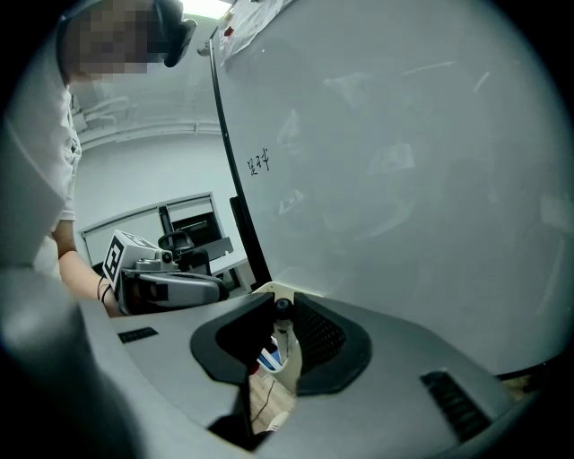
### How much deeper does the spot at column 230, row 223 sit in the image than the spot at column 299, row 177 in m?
2.01 m

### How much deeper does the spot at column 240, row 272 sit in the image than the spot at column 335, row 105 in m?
1.82 m

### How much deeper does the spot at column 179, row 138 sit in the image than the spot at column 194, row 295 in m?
1.50 m

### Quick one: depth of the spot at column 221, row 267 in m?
1.47 m

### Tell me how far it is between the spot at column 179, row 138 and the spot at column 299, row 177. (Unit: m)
2.69 m

